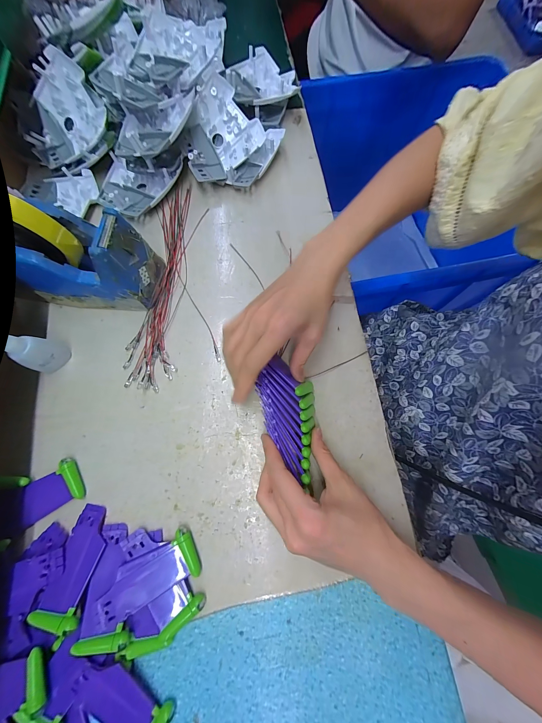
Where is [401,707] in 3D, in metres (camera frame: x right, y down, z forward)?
(0.112, 0.297, 0.214)

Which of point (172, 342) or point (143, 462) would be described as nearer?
point (143, 462)

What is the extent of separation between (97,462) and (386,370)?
0.392 m

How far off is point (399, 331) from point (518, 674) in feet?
1.124

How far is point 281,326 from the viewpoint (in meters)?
0.213

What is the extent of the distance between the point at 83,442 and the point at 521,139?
1.582 ft

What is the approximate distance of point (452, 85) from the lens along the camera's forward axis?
1.711 feet

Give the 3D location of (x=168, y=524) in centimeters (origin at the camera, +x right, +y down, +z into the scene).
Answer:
(-10.4, 16.4, 25.2)

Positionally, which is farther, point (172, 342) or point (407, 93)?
point (407, 93)

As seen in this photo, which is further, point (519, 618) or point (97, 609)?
point (97, 609)

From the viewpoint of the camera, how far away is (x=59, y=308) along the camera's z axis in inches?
12.26

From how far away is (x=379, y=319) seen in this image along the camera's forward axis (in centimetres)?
39.0

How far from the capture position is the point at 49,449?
26.8 cm

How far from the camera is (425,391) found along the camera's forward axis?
289mm

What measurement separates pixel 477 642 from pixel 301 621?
13.6cm

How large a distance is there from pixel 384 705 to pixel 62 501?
348 mm

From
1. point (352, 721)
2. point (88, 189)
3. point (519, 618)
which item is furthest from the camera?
point (88, 189)

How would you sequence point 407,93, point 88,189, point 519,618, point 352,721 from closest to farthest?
point 519,618 → point 352,721 → point 88,189 → point 407,93

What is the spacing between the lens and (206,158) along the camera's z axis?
34.6cm

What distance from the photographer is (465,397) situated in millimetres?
264

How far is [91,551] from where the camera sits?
0.234 metres

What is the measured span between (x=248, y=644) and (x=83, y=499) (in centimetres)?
20.9

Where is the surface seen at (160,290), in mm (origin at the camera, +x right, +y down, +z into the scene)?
(-141, -90, 317)
